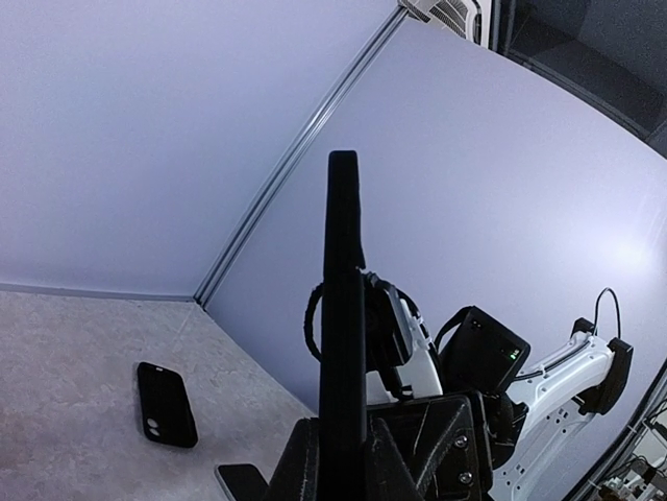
From this vantage point, how far off is pixel (619, 224)?
a: 63 centimeters b: 94 centimeters
a
If I'm looking through this camera, how far away is pixel (176, 460)?
a: 38 centimeters b: 14 centimeters c: 23 centimeters
a
Tell me whether pixel (595, 57) is closer to the camera than pixel (47, 253).
a: No b: Yes
a
Is the separation between the black phone case at (167, 404) and the camera under 90 centimeters?
a: Yes b: No
a
